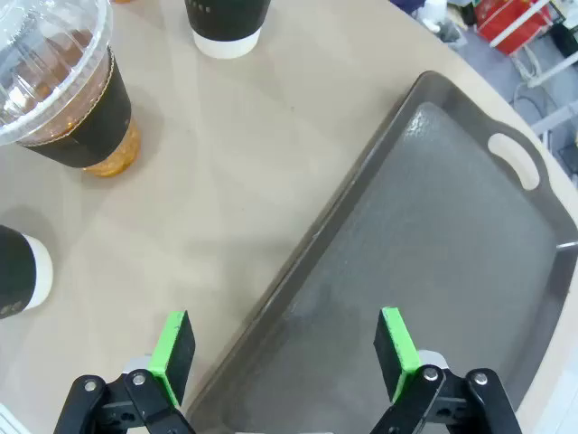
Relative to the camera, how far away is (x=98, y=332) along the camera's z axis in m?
0.217

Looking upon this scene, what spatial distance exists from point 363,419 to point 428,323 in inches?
4.04

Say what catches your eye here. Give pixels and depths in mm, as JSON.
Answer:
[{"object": "matching dark grey tray", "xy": [452, 245], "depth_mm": 277}]

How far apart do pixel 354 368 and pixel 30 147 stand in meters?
0.271

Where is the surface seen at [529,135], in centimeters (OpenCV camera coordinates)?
(30.3, -11.4, 32.3)

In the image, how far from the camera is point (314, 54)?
0.279m

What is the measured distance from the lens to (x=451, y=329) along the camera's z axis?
0.267 meters

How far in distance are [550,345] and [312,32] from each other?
45.0cm

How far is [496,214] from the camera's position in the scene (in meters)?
0.292

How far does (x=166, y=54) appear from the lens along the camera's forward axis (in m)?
0.254

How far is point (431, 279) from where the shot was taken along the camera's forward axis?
0.269 metres

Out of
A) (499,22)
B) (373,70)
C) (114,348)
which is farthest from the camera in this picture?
(499,22)

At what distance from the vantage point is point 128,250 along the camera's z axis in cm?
23.0

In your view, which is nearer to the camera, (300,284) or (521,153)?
(300,284)

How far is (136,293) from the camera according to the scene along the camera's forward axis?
22.7 cm

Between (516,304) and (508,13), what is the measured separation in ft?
6.578

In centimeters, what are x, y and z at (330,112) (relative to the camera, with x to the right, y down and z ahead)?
(3.5, -9.9, 27.3)

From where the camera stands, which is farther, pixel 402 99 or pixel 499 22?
pixel 499 22
